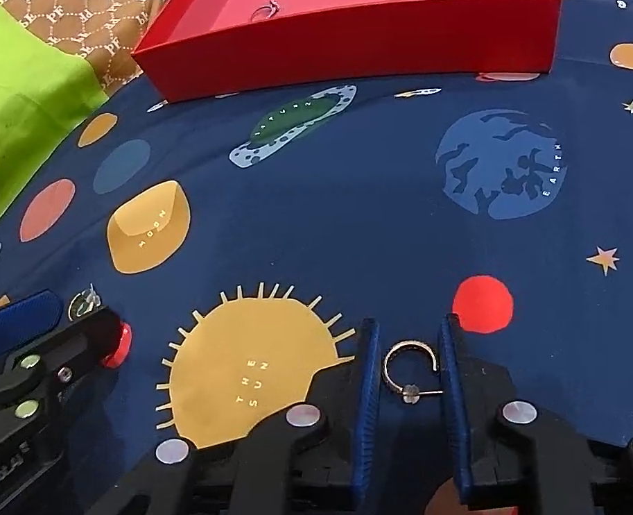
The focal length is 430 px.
**Can you tell how far the red tray near (353,56) is from the camera? Measure in cm.**
20.3cm.

**Okay, point (332,250) versus point (594,246): which one's closer to the camera?**
Point (594,246).

**How far apart are the red tray near (353,56) and the planet-print bedspread near (546,259) in real space, point to point? Measure in cm.**
14.1cm.

**Give me the depth of the planet-print bedspread near (546,259). Measure in cm.**
12.7cm.

**Tell me which of point (191,232) and point (523,405) sits nearer to the lens.**
Point (523,405).

